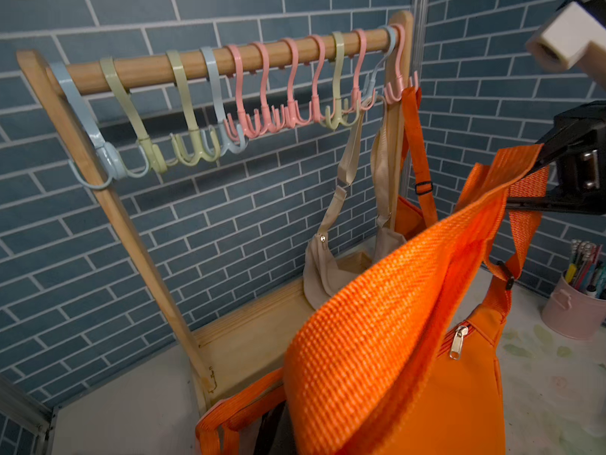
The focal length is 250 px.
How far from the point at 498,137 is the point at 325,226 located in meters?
0.52

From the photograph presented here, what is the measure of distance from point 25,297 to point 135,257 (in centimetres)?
31.2

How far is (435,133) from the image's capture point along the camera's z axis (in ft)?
2.73

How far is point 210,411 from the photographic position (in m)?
0.43

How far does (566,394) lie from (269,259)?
0.71m

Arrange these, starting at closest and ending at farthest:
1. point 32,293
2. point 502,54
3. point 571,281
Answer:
point 32,293, point 571,281, point 502,54

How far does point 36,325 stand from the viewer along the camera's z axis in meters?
0.52

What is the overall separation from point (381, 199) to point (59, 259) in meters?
0.69

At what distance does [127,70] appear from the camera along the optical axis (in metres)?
0.31

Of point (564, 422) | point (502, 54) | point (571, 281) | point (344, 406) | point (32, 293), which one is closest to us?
point (344, 406)

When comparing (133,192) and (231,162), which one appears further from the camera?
(231,162)

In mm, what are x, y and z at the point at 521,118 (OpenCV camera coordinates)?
(536, -247, 635)

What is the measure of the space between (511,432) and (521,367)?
0.14 meters

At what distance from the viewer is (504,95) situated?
650 millimetres

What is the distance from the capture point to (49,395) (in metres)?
0.57

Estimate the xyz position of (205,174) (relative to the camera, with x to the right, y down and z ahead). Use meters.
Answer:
(-0.222, -0.110, 0.591)

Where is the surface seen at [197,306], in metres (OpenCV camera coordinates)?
(-0.286, 0.203, 0.688)

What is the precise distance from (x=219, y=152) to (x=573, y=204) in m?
0.39

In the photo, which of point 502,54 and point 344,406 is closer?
point 344,406

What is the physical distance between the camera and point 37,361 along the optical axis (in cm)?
54.1

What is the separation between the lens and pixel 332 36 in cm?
41.4

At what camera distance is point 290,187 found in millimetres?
727

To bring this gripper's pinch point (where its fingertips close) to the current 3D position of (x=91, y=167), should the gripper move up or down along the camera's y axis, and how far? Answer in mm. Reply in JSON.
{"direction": "up", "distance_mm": 125}

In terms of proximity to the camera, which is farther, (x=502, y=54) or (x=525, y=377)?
(x=502, y=54)

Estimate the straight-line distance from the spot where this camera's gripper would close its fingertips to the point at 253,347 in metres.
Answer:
0.58

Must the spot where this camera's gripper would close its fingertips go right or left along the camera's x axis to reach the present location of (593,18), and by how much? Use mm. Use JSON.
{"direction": "right", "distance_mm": 178}

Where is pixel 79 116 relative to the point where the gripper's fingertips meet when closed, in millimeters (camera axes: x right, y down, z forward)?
(-261, -177, 216)
